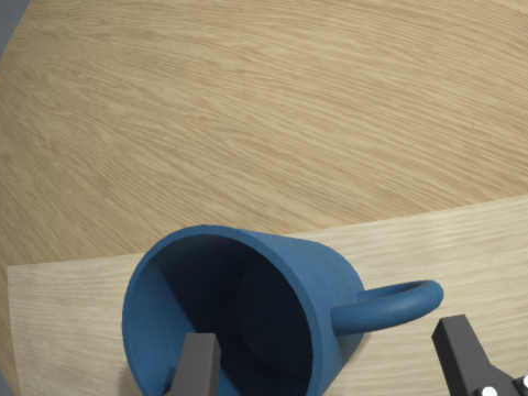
estimated depth of the mug at (x=256, y=310): 0.191 m.
sideways alignment to the mug at (x=256, y=310): Left by 0.029 m.
pixel (x=437, y=251) from gripper fingertips: 0.087 m.
pixel (x=15, y=385) L/R of the fingertips: Left.
lens-to-pixel (x=15, y=385) distance: 0.284 m.
